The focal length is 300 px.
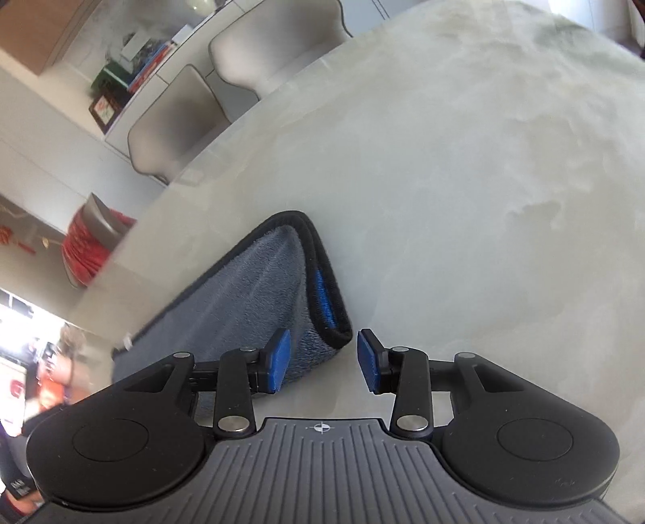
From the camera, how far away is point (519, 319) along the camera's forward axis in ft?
0.398

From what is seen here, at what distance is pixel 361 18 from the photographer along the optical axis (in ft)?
2.750

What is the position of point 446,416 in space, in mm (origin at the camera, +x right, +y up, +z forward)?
(54, -65, 113)

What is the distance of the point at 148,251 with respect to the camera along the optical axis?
1.456 ft

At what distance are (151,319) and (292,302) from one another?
250 millimetres

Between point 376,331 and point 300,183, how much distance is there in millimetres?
157

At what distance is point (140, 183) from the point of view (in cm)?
125.2

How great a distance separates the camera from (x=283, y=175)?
11.28 inches

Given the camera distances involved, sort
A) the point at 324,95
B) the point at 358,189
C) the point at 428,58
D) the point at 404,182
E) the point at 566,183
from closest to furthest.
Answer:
the point at 566,183
the point at 404,182
the point at 358,189
the point at 428,58
the point at 324,95

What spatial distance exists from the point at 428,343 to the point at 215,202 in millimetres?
307

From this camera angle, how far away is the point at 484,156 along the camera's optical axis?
0.547ft

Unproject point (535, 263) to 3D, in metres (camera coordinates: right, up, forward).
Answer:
(0.107, 0.003, 0.126)

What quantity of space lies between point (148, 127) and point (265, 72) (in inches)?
18.54

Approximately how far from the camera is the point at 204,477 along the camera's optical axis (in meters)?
0.041

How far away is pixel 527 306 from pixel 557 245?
0.038 metres

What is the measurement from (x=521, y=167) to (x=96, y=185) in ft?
5.535

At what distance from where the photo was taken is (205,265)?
30.2cm

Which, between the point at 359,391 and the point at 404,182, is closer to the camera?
the point at 359,391

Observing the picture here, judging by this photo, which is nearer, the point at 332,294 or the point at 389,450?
the point at 389,450

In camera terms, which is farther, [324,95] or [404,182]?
[324,95]

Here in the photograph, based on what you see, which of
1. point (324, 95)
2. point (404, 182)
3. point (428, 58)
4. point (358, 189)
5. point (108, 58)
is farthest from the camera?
point (108, 58)

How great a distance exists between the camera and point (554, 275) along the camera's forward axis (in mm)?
117

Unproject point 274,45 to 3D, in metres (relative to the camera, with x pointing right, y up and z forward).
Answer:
(-0.158, 0.709, 0.758)
